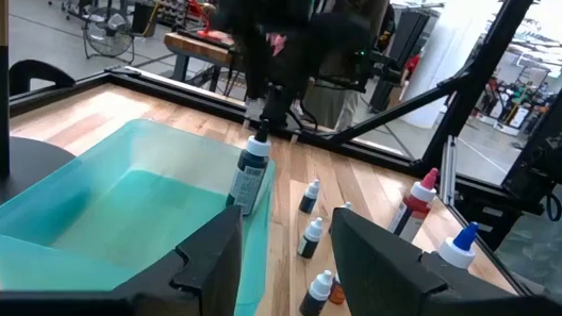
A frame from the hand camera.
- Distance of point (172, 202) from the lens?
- 406 millimetres.
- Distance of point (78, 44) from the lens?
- 3094 millimetres.
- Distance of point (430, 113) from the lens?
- 815 millimetres.
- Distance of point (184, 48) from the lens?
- 1267 millimetres.
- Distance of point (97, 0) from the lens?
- 3303 millimetres.
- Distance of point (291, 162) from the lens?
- 653 millimetres.
